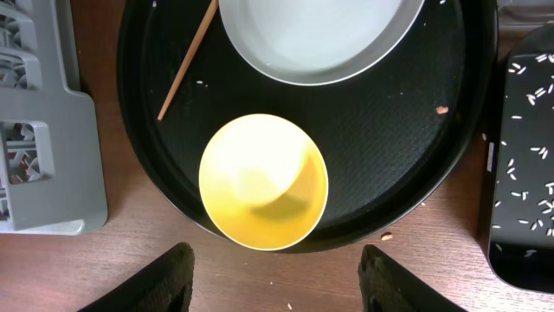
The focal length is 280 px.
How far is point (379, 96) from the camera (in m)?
0.260
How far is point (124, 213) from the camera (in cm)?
36.0
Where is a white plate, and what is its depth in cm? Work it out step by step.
Position in the image: (310, 42)
Opposite edges: (232, 42), (397, 42)
Span in pixels = 397 - 232 = 165 px
Physical span ≈ 15.5 cm
Depth = focal length * physical span / span in pixels = 280 * 15.5 / 165 = 26.3 cm
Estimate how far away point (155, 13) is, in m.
0.319
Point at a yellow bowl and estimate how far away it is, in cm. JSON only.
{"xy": [264, 183], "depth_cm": 28.7}
